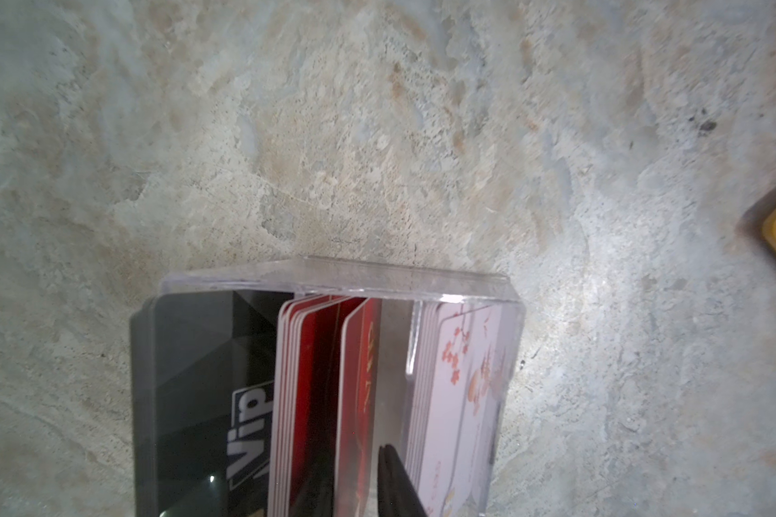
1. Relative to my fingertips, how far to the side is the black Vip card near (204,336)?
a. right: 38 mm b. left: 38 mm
b
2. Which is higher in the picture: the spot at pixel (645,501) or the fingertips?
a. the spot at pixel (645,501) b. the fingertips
b
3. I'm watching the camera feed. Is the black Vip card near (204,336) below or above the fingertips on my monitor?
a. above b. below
a
